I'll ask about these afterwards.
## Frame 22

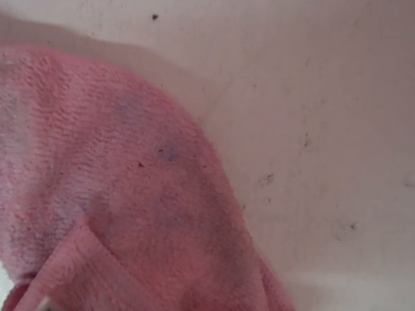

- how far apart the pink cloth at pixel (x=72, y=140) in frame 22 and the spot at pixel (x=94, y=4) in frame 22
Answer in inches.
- 2.1 inches
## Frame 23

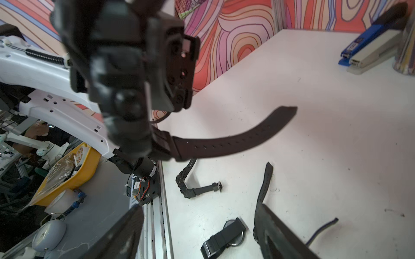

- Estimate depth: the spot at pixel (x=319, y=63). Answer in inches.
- 16.9 inches
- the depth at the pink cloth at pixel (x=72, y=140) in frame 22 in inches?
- 3.6 inches
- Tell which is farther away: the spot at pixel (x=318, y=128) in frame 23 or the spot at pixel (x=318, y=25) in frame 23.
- The spot at pixel (x=318, y=25) in frame 23
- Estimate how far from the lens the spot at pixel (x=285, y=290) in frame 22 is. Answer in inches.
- 5.3 inches
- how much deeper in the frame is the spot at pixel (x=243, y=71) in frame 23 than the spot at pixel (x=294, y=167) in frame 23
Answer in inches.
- 12.4 inches
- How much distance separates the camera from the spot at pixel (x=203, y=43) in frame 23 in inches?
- 25.2 inches
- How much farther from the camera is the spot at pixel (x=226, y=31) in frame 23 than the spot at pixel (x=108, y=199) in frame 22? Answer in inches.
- 21.5 inches
